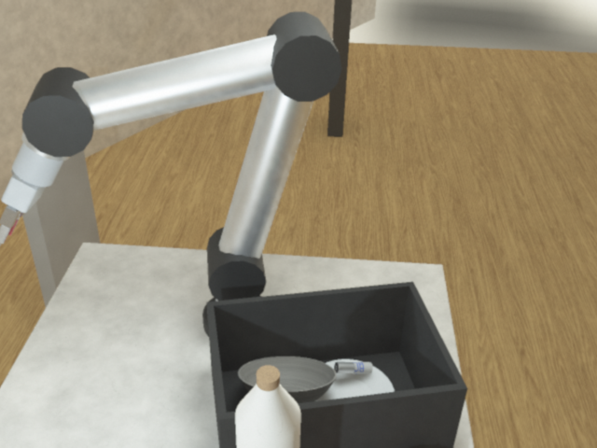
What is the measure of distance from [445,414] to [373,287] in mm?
264

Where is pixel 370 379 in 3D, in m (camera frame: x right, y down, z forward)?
(0.134, 0.289, 1.248)

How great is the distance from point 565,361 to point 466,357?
362mm

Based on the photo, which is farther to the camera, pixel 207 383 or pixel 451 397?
pixel 207 383

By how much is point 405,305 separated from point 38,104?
2.376 ft

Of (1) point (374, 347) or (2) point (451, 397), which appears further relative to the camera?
(1) point (374, 347)

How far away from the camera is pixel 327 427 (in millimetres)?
1022

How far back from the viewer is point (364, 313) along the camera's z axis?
124.6cm

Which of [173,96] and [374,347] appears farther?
[374,347]

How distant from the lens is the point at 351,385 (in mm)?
1243

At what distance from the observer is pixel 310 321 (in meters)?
1.23

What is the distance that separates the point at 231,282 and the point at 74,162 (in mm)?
1382

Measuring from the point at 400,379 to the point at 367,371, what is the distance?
0.234 feet

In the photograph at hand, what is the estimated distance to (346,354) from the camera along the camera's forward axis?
1.30 m

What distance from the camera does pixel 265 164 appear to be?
113.2 cm

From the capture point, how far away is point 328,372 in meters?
1.20

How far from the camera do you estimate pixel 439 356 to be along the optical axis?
1.10 meters

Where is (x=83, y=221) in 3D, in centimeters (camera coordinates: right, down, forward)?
(-81.4, -0.9, 252.2)

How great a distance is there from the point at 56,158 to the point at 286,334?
0.51 metres

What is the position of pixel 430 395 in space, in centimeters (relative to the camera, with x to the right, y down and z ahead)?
(20.0, 26.0, 102.2)

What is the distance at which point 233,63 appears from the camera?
1038 millimetres
